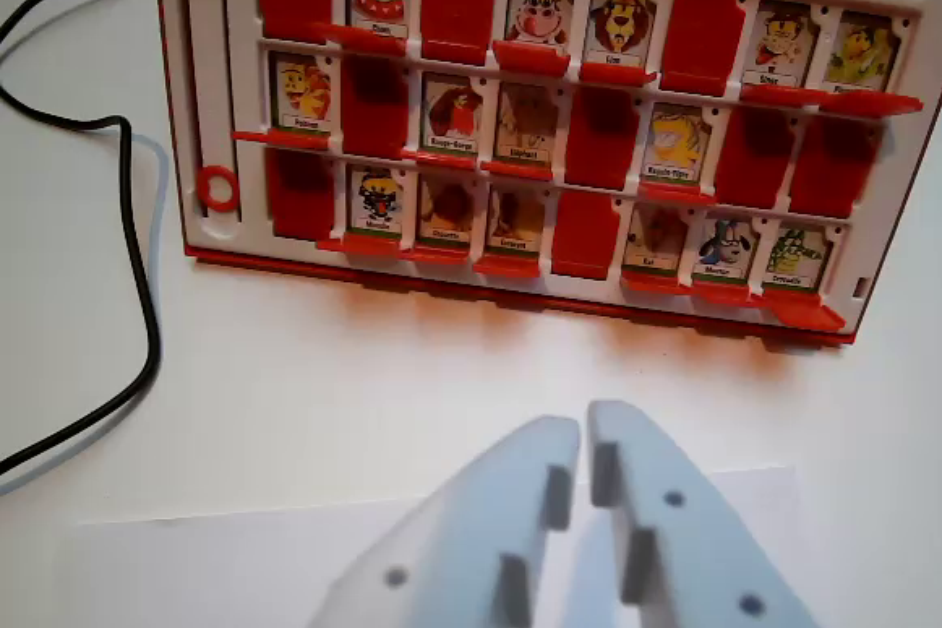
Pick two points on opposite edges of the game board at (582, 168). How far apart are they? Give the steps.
Physical size ≈ 30.8 cm
Endpoints: (177, 168), (918, 168)
Apparent size = 918 − 177 = 741 px
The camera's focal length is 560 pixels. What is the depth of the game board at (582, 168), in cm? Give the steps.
Depth = focal length × physical size / apparent size = 560 × 30.8 / 741 = 23.3 cm
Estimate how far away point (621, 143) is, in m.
0.229
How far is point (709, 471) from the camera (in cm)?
23.7
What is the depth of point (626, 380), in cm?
25.2
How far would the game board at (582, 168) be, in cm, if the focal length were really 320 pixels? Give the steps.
Depth = focal length × physical size / apparent size = 320 × 30.8 / 741 = 13.3 cm
